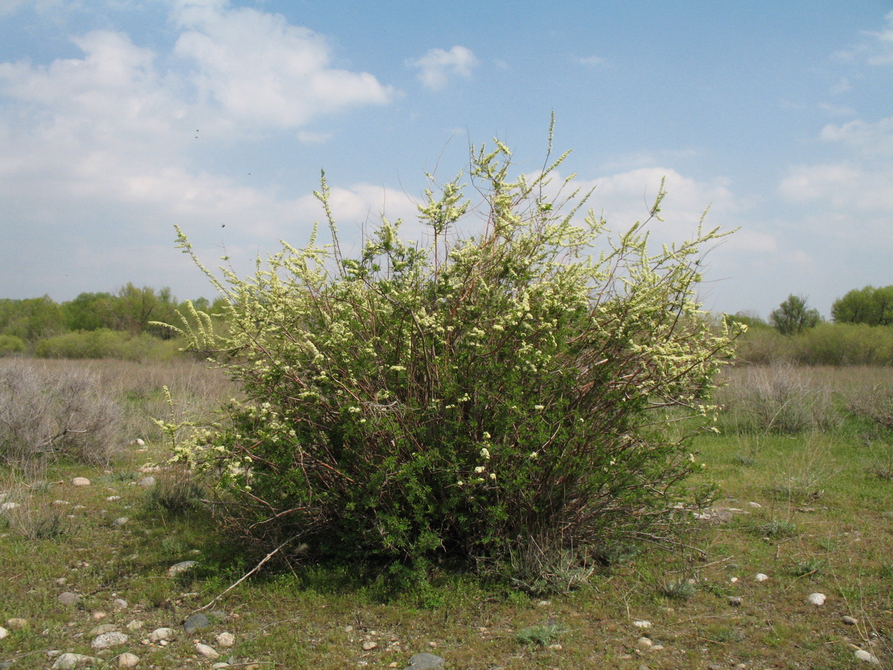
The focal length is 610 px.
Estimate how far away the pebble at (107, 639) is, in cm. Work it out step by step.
Endpoints: (90, 645), (127, 635)
Actual span ≈ 20.8 cm
Apparent span = √((127 − 90)² + (645 − 635)²) = 38 px
Distance from the camera = focal length × actual span ÷ apparent span = 610 × 20.8 ÷ 38 = 333.9 cm
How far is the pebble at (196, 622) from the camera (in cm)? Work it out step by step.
Endpoints: (184, 628), (207, 618)
Actual span ≈ 15.0 cm
Apparent span = √((207 − 184)² + (628 − 618)²) = 25 px
Distance from the camera = focal length × actual span ÷ apparent span = 610 × 15.0 ÷ 25 = 366.0 cm
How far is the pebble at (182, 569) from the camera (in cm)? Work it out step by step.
Endpoints: (167, 573), (197, 561)
Actual span ≈ 22.7 cm
Apparent span = √((197 − 167)² + (573 − 561)²) = 32 px
Distance from the camera = focal length × actual span ÷ apparent span = 610 × 22.7 ÷ 32 = 432.7 cm
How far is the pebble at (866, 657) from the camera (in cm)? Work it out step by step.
Endpoints: (853, 652), (879, 661)
Actual span ≈ 13.1 cm
Apparent span = √((879 − 853)² + (661 − 652)²) = 28 px
Distance from the camera = focal length × actual span ÷ apparent span = 610 × 13.1 ÷ 28 = 285.4 cm
